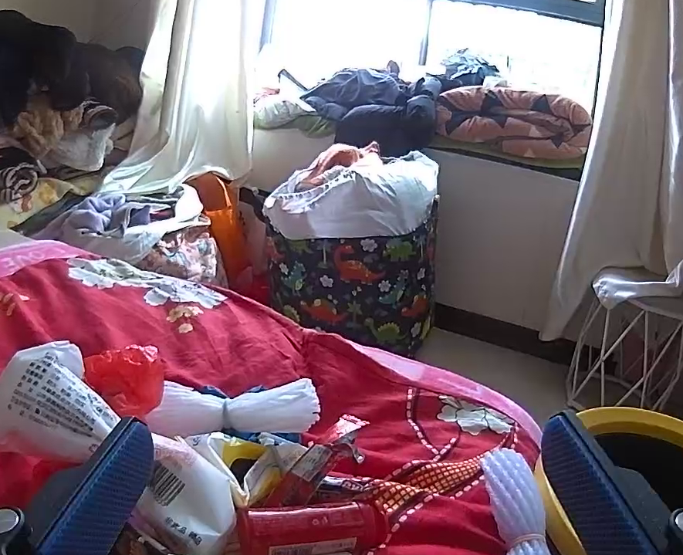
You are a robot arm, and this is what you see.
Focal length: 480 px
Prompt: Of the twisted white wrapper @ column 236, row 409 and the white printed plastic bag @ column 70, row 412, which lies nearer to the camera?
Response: The white printed plastic bag

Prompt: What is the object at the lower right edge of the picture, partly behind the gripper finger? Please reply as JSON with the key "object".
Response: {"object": "black bin with a yellow rim"}

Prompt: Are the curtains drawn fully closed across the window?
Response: No, they're open.

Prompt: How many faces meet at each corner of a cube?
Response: Three faces meet at each corner of a cube.

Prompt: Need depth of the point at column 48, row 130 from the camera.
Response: About 4.5 feet

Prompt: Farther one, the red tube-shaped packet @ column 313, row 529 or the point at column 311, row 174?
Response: The point at column 311, row 174

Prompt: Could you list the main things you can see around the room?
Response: Bed, curtains, window, dinosaur-print hamper, clothes, folded quilt, plastic packaging, bin, wire-legged stand.

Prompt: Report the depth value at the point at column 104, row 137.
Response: About 5.1 feet

